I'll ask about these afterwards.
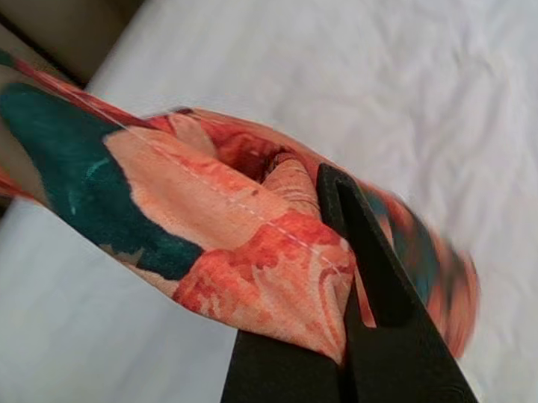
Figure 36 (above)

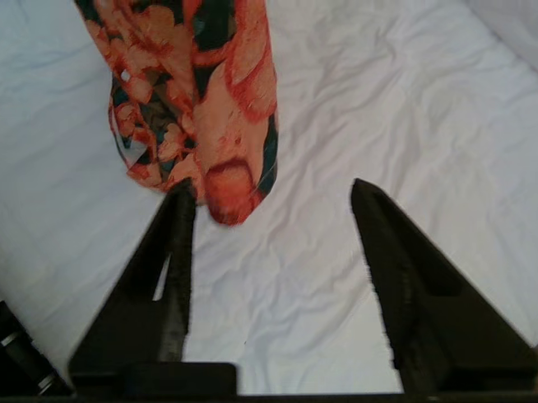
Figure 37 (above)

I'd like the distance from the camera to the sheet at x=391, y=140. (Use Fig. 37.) That's 27.7 in.
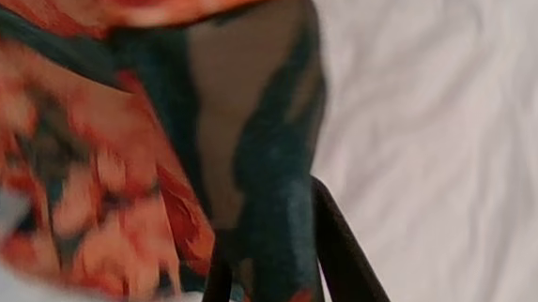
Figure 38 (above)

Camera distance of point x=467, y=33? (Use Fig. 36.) It's about 30.6 in away.
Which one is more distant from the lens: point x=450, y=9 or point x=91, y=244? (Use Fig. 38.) point x=450, y=9
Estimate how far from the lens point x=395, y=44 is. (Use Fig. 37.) Roughly 29.0 in.
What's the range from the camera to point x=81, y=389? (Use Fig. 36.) Approximately 28.9 in.
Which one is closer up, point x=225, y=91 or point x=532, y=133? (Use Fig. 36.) Point x=532, y=133 is the nearer one.
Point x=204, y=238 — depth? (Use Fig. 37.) 25.4 in.
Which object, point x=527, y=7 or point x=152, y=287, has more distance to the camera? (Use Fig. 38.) Point x=527, y=7 is the more distant one.
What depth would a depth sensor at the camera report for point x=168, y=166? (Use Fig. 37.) I'd say 24.0 in.
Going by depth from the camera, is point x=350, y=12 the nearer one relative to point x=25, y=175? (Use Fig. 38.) No.
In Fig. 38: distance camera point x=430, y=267 It's roughly 24.2 in from the lens.
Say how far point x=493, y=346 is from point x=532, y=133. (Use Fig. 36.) It comes to 12.4 in.
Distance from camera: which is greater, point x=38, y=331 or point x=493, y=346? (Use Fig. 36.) I think point x=38, y=331.
